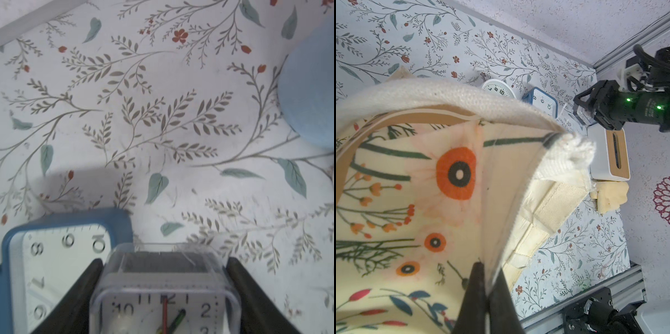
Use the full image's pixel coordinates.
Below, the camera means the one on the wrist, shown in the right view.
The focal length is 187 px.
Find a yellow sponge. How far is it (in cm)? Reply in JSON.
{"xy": [610, 193], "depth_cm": 60.3}
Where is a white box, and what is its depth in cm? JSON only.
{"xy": [610, 156], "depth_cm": 59.6}
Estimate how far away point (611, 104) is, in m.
0.40
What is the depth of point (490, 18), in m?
0.50
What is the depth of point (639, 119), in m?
0.36
